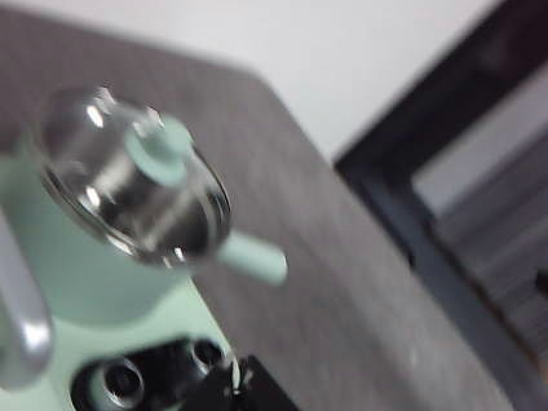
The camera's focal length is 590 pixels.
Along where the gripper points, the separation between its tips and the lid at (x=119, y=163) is 298 mm.
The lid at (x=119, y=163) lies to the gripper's left.
